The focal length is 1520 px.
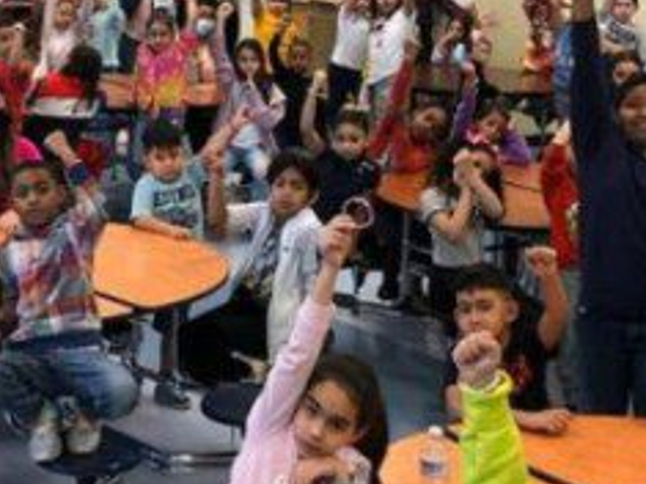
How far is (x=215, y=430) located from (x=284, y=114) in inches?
170

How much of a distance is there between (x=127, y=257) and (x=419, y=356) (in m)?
2.03

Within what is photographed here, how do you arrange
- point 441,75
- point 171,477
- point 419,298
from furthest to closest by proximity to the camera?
1. point 441,75
2. point 419,298
3. point 171,477

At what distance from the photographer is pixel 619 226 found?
4775 millimetres

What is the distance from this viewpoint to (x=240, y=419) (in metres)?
4.89

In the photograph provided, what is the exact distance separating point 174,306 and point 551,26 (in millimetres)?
7018

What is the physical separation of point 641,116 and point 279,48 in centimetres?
638

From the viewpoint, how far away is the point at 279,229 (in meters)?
5.80

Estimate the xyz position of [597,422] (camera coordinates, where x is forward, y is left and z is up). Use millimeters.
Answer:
(4210, -723, -475)

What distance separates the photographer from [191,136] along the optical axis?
9.76m

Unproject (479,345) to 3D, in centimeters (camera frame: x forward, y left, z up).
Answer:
(285, -28, -19)

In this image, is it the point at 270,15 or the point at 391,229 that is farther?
the point at 270,15

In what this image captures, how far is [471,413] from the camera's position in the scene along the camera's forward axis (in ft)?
9.46

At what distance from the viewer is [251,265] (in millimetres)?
5864

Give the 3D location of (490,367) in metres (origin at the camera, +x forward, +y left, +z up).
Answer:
(2.86, -0.30, -0.23)

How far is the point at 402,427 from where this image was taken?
244 inches

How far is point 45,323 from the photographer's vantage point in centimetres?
483

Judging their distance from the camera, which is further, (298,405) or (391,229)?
(391,229)

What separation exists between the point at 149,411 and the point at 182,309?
0.66m

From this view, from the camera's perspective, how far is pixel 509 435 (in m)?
2.88

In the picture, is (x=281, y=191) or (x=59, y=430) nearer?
(x=59, y=430)

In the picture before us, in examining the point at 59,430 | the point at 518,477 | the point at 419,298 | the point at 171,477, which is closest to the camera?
the point at 518,477

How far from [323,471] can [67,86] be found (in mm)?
5588
